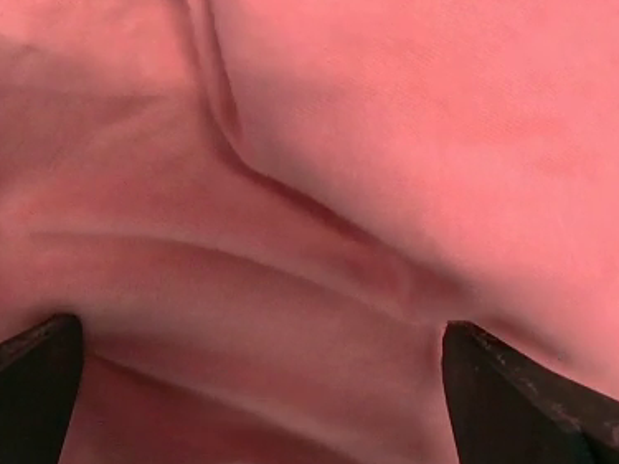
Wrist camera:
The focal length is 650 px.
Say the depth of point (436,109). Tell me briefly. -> 14.6 cm or so.
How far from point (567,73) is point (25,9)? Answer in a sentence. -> That's roughly 12.1 cm.
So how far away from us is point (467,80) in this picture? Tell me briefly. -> 14.9 cm or so.
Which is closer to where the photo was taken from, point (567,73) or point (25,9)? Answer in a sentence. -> Point (25,9) is nearer.
